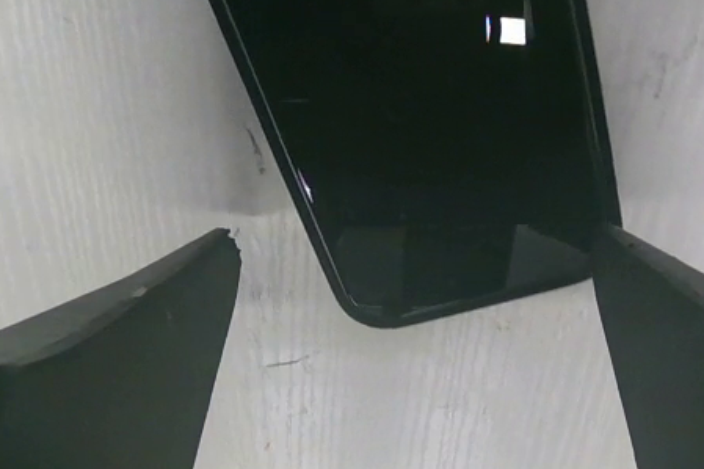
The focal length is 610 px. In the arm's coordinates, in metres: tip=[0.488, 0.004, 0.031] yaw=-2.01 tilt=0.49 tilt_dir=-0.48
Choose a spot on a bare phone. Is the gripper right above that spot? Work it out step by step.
Bare phone: pixel (417, 52)
Where the gripper would land: (410, 213)
Error right in the image ≈ 0.001 m
Error up in the image ≈ 0.042 m
Image right, in the arm's axes = (cos(yaw), sin(yaw)) = (cos(-2.01), sin(-2.01)) = (-0.425, -0.905)
Image up, in the arm's axes = (-sin(yaw), cos(yaw)) = (0.905, -0.425)
Move = error right × image right + error up × image up = 0.001 × (-0.425, -0.905) + 0.042 × (0.905, -0.425) = (0.038, -0.019) m
New position = tip + move = (0.488, 0.004) + (0.038, -0.019) = (0.526, -0.015) m
Length of the move = √(0.038² + (-0.019)²) = 0.042 m
Lined up (within 0.02 m)? 0.042 ≥ 0.02, so no
